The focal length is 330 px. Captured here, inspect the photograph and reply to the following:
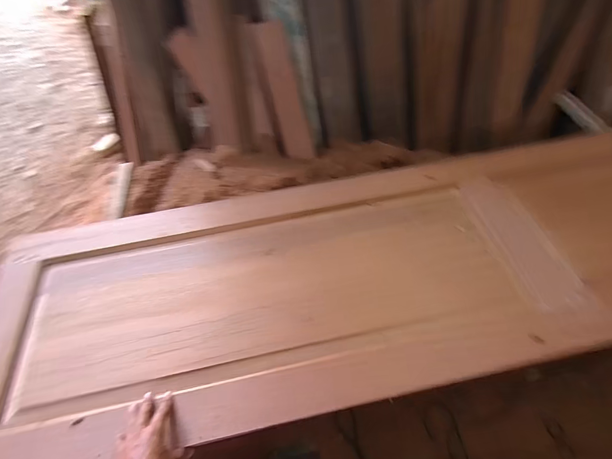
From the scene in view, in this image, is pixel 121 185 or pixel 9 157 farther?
pixel 9 157

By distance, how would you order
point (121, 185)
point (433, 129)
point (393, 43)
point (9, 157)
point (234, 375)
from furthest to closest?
point (9, 157)
point (433, 129)
point (393, 43)
point (121, 185)
point (234, 375)

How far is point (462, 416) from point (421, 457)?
1.090ft

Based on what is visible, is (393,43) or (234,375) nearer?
(234,375)

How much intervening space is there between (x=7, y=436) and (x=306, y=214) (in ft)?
2.646

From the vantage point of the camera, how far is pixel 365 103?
4.016ft

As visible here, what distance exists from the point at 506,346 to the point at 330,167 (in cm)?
73.8

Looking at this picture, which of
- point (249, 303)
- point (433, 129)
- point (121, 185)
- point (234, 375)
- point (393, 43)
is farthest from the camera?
point (433, 129)

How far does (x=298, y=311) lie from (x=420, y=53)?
105.1 centimetres

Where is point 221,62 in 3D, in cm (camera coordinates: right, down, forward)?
(-28.7, -57.1, 111.9)

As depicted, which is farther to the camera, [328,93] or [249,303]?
[328,93]

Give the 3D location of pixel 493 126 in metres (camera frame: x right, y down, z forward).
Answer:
(0.801, -0.440, 1.400)

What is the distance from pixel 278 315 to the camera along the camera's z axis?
0.790 meters

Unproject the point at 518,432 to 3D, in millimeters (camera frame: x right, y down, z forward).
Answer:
(861, 821, 1328)

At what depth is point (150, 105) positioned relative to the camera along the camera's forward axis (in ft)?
4.088

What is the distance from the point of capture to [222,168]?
45.69 inches

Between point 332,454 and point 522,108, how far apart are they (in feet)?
5.141

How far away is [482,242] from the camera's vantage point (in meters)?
0.858

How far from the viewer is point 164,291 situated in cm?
83.1

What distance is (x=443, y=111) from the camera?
1321mm

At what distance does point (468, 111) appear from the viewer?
132.9cm

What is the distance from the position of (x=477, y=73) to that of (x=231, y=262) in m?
1.179

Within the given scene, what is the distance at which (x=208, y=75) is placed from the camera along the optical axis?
1167 millimetres
